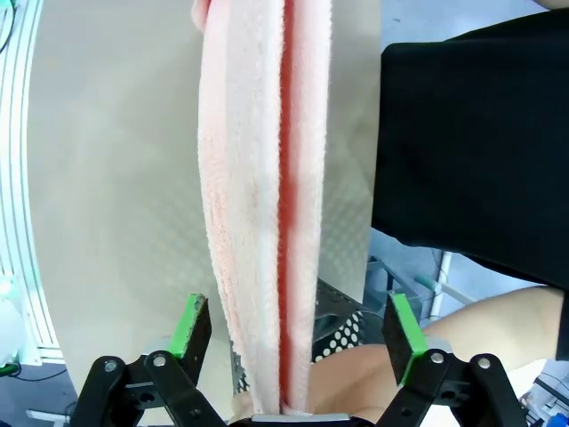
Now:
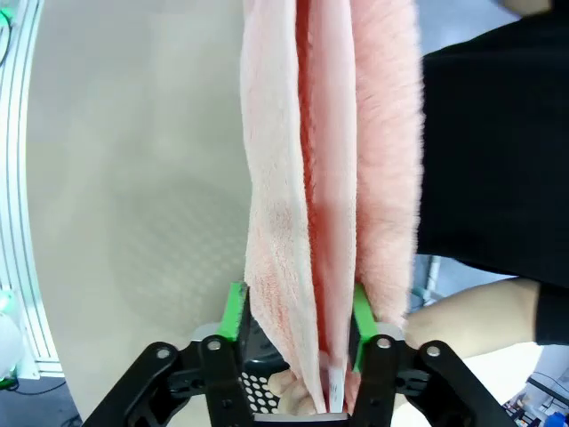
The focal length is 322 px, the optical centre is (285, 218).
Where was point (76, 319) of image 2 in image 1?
[77, 308]
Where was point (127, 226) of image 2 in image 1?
[131, 212]
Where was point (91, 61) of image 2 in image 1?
[95, 41]
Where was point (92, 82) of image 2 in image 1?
[96, 62]
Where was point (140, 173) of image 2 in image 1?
[145, 158]
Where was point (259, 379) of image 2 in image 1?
hidden
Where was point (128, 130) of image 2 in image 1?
[133, 112]
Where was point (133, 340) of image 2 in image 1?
[136, 330]
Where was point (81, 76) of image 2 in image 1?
[84, 56]
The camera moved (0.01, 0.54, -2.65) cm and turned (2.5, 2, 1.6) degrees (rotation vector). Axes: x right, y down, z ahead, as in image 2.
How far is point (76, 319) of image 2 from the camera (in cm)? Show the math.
Match in image 1: (77, 308)
Lens distortion: too large to triangulate
Depth ≈ 46.6 cm
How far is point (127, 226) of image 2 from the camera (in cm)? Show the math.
Match in image 1: (131, 212)
Lens distortion: too large to triangulate
Depth ≈ 47.8 cm
